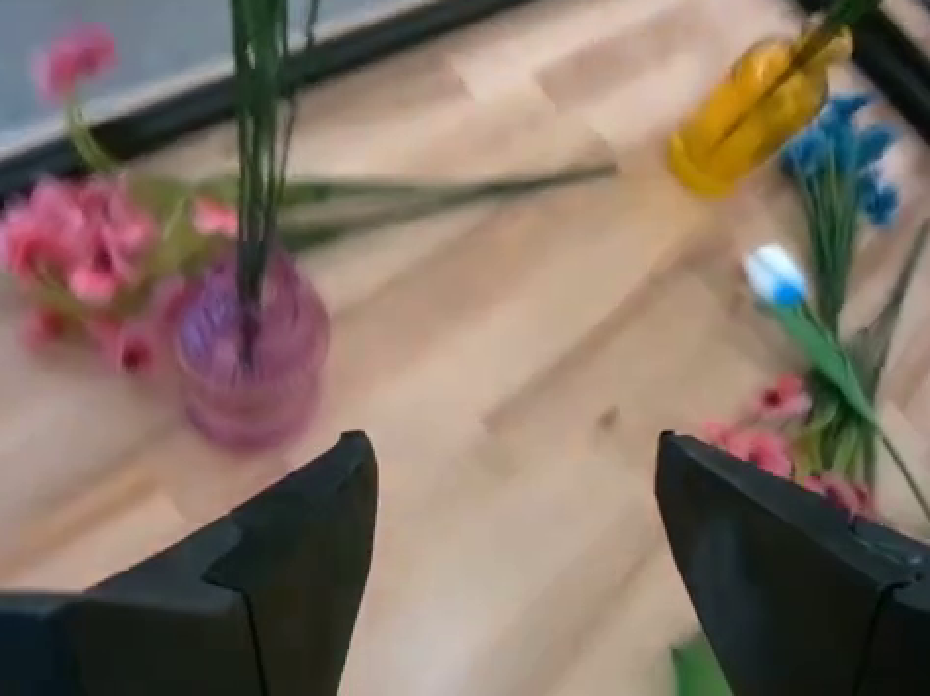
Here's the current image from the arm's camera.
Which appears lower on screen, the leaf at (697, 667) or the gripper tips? the leaf at (697, 667)
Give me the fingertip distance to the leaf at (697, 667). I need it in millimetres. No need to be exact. 288 mm
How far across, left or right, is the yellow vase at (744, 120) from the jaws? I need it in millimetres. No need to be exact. right 177 mm
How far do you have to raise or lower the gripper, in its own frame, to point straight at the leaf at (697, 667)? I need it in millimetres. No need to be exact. down 214 mm
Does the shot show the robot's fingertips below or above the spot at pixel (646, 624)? above
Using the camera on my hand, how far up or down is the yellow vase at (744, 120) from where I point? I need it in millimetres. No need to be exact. up 55 mm
